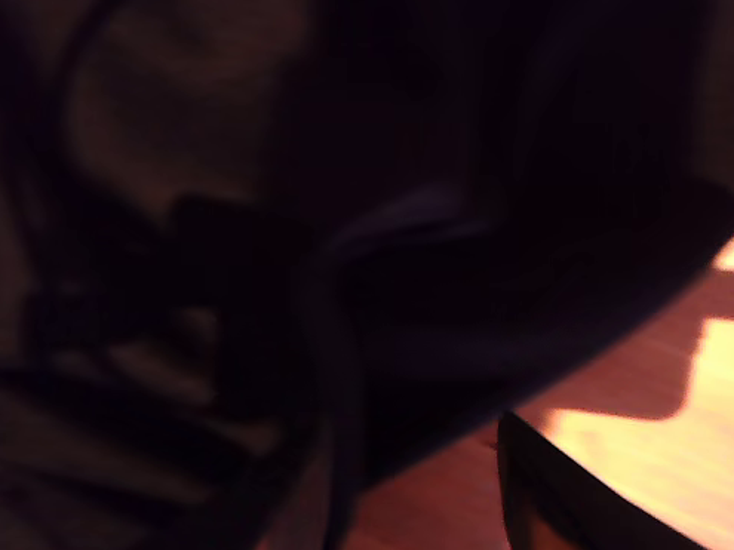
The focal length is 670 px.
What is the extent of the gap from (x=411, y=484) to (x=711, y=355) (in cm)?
8.9

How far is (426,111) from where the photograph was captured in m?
0.14

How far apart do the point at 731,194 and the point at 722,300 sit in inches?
1.19

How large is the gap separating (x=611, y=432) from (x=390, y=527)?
2.90 inches

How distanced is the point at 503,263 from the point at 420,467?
7.4 centimetres

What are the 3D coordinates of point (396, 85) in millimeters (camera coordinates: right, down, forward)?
(6, -40, 144)

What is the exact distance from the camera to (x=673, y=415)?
6.56 inches

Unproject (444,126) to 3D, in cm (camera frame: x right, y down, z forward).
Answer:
(1.6, -3.2, 14.4)

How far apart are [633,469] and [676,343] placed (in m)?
0.04

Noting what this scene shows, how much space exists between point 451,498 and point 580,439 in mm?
42

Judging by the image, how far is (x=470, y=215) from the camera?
5.89 inches

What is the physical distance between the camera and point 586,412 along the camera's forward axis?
0.567 ft

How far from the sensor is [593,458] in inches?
6.97

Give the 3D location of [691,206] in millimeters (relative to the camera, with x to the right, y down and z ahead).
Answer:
(67, -14, 136)

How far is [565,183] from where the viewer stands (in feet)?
0.46

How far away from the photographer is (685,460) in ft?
0.56

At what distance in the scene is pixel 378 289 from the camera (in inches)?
6.24

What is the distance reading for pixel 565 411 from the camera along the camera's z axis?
174 mm
